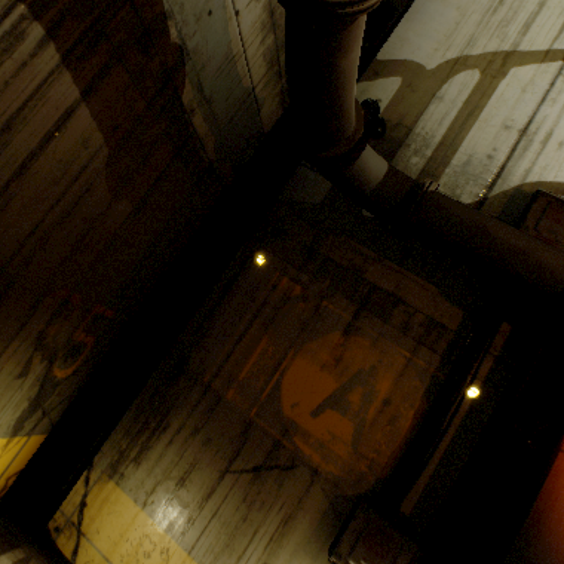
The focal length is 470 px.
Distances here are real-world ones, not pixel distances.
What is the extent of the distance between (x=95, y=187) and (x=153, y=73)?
947mm

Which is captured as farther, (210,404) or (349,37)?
(210,404)

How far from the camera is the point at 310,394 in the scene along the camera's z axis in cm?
503

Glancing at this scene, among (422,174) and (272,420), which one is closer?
(272,420)

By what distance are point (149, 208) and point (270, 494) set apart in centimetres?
296

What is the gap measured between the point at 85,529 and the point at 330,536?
2.40m

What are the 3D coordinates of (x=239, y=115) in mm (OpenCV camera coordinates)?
(-443, -1727, 4692)

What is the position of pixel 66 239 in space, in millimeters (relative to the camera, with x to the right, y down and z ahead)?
(-1636, -322, 3392)

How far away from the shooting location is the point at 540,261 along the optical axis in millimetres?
4379

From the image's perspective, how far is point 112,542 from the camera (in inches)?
191

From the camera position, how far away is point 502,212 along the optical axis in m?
5.32

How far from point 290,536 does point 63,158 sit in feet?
12.9

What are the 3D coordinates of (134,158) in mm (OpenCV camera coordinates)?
(-1178, -988, 3560)

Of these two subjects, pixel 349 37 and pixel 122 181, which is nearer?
pixel 349 37

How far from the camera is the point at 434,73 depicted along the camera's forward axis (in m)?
5.80

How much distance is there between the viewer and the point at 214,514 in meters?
4.84

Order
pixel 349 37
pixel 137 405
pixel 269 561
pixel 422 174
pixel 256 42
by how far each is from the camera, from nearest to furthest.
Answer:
pixel 349 37, pixel 256 42, pixel 269 561, pixel 137 405, pixel 422 174

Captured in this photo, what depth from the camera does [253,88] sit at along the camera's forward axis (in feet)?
15.2

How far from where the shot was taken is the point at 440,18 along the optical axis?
599 centimetres

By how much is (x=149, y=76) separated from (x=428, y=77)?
3.91 meters

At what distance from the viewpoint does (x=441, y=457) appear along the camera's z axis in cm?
482

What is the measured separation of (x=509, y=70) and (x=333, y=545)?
5397mm

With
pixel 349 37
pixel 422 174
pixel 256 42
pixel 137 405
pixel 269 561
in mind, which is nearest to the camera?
pixel 349 37
